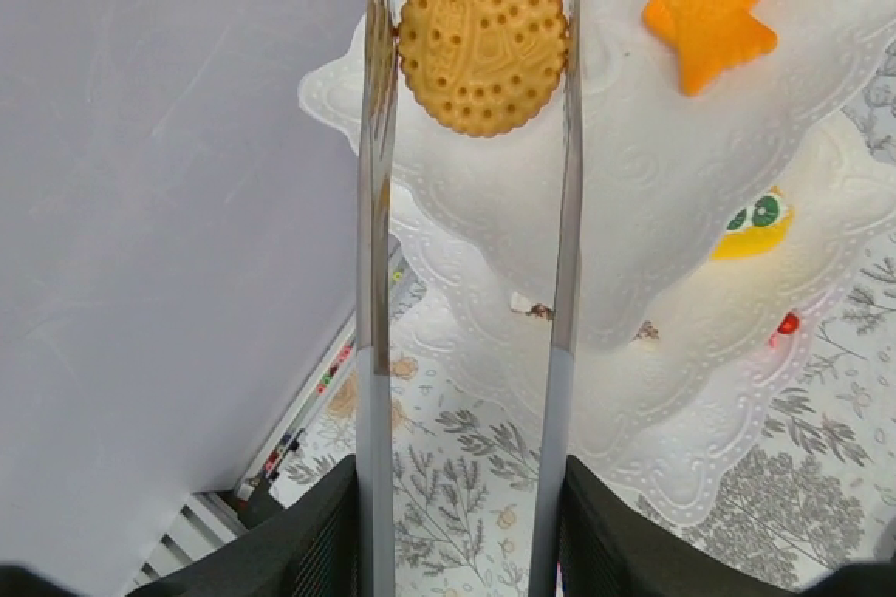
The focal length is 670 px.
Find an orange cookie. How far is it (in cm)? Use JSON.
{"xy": [485, 47], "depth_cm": 13.8}
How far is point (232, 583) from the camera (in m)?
0.077
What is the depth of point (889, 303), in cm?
41.1
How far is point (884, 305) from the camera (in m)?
0.412
